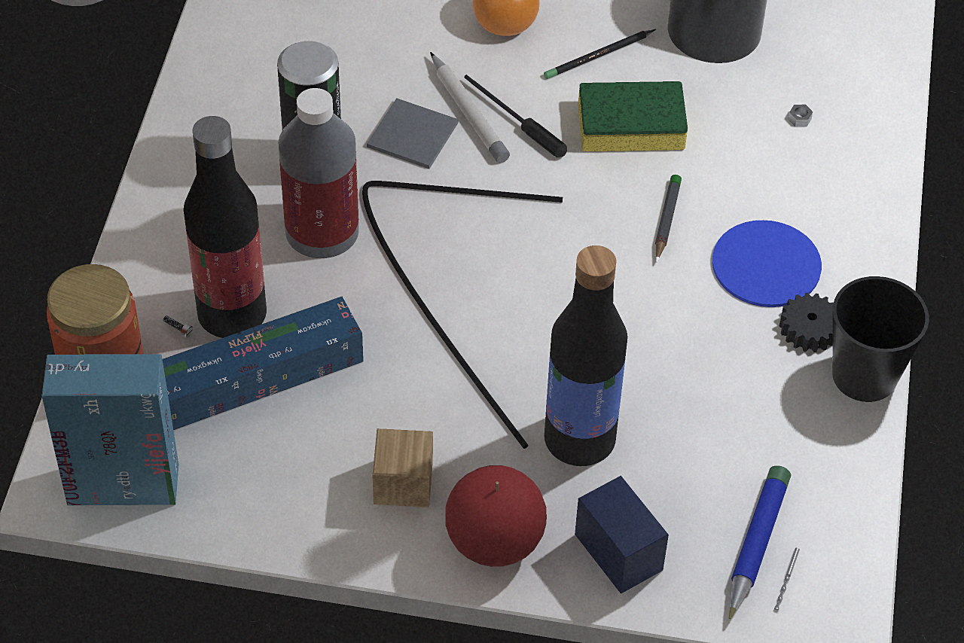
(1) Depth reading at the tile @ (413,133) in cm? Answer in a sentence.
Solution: The camera is 206 cm from the tile @ (413,133).
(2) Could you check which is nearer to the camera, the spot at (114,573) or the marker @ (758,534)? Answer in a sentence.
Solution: The marker @ (758,534) sits closer.
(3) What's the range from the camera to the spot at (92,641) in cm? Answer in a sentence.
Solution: The camera is 257 cm from the spot at (92,641).
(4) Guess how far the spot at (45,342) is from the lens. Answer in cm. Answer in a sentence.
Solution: Its depth is about 283 cm.
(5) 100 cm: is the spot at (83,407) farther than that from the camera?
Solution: Yes.
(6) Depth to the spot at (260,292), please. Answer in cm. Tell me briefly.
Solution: 190 cm or so.
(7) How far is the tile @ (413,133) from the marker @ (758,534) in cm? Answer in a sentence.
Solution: My estimate is 53 cm.
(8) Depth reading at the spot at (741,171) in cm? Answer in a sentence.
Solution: It's 205 cm away.
